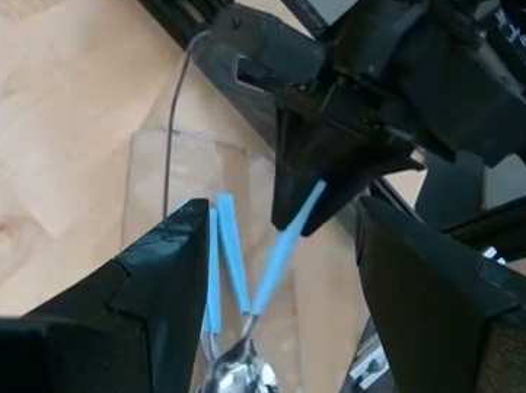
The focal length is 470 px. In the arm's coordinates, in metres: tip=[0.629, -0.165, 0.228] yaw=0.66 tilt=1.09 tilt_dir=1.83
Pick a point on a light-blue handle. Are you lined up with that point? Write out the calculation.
Light-blue handle: pixel (223, 200)
Where the gripper would land if lowered vertically: (14, 358)
Offset right in the image ≈ 0.121 m
Offset up in the image ≈ 0.125 m
Image right, in the arm's axes = (cos(yaw), sin(yaw)) = (cos(0.66), sin(0.66)) = (0.790, 0.613)
Image up, in the arm's axes = (-sin(yaw), cos(yaw)) = (-0.613, 0.790)
Move = offset right × image right + offset up × image up = 0.121 × (0.790, 0.613) + 0.125 × (-0.613, 0.790) = (0.019, 0.173) m
Goal = tip + move = (0.629, -0.165) + (0.019, 0.173) = (0.648, 0.008) m
Distance to move = √(0.019² + 0.173²) = 0.174 m
Lined up (within 0.02 m)? 0.174 ≥ 0.02, so no
